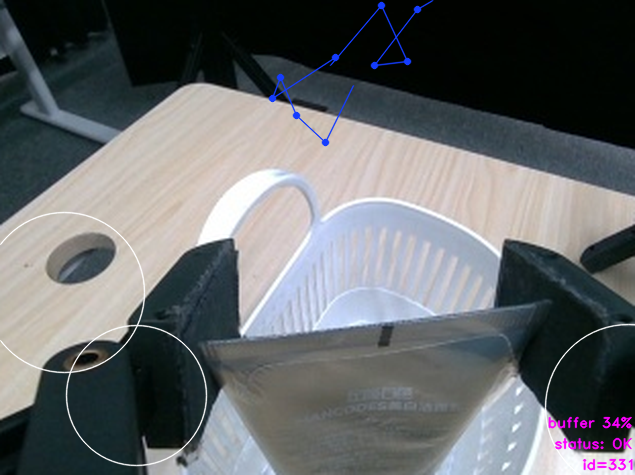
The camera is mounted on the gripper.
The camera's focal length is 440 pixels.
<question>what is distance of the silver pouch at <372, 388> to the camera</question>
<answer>It's about 2.9 in away.</answer>
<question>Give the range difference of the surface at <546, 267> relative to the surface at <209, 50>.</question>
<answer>Just about -52.8 in.</answer>
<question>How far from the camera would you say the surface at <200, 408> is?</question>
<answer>It's 3.1 in away.</answer>
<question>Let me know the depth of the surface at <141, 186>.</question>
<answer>Around 15.3 in.</answer>
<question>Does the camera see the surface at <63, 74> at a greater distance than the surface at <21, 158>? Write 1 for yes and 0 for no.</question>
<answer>1</answer>
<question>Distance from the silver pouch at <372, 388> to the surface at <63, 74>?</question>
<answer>About 86.5 in.</answer>
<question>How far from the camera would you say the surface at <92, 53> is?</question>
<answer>The depth is 77.7 in.</answer>
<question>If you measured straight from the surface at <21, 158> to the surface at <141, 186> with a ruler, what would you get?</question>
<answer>Best guess: 54.5 in.</answer>
